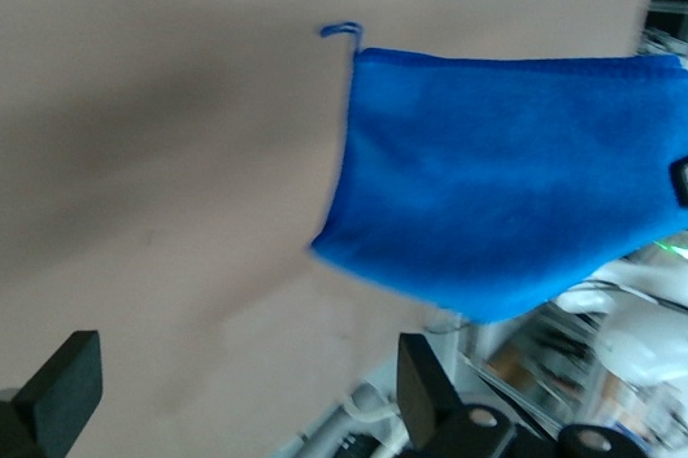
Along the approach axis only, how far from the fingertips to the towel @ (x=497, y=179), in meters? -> 0.199
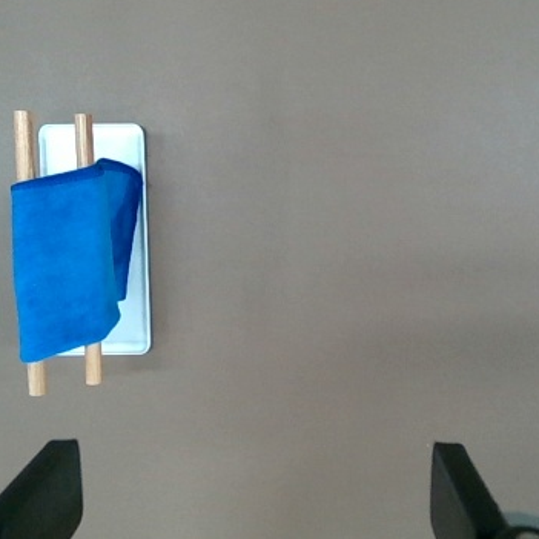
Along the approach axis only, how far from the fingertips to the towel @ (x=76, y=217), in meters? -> 0.346
